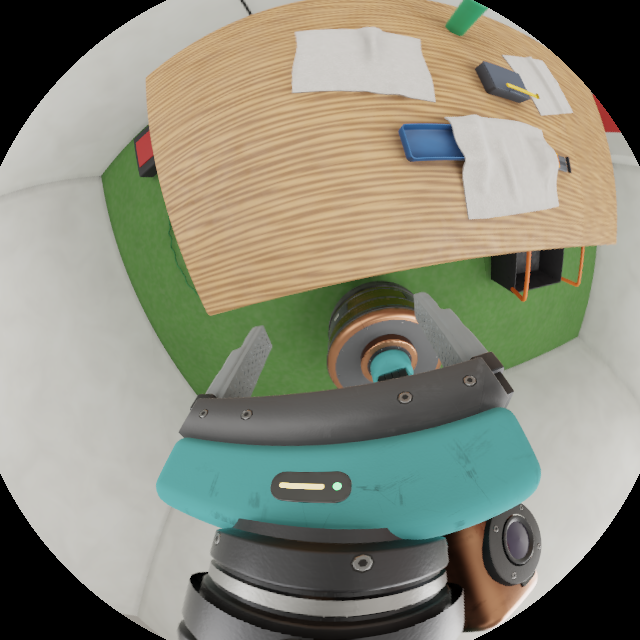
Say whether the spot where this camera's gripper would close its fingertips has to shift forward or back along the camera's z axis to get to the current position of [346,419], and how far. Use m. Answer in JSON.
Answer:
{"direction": "back", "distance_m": 0.098}

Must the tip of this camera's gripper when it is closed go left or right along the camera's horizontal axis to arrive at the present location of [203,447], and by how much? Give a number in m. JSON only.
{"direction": "left", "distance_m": 0.050}

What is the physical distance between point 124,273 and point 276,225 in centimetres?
182.0

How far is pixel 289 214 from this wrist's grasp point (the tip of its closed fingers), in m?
0.35

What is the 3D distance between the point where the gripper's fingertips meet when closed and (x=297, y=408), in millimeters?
96

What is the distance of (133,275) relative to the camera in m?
1.31

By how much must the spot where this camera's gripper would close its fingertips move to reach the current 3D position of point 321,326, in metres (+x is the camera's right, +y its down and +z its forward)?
(-0.003, 0.041, 1.244)

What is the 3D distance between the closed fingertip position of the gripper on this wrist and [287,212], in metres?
0.35

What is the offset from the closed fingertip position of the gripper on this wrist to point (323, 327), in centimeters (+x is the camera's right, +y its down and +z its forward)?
(1.0, 4.8, 124.6)

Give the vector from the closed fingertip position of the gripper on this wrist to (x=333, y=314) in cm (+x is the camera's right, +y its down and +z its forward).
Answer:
(6.1, -3.2, 102.8)

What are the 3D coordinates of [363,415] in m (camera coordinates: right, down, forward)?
(0.012, 0.026, 0.054)

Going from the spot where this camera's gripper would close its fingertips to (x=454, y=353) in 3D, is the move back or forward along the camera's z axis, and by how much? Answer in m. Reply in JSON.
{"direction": "back", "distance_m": 0.071}

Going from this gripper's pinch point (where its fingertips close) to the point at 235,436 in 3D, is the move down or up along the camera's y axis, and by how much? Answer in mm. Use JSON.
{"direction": "down", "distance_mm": 35}

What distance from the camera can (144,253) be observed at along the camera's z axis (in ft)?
3.98

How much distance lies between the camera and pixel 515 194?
0.30 m

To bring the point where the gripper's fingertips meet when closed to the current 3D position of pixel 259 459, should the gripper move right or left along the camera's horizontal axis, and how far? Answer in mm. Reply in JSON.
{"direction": "left", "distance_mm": 29}

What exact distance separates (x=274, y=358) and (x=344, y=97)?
5.070 ft

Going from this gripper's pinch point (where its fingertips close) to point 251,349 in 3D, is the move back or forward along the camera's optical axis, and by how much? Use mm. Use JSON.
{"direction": "back", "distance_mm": 19}

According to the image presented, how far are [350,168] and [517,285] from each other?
4.345 ft

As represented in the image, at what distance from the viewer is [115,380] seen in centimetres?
105.3
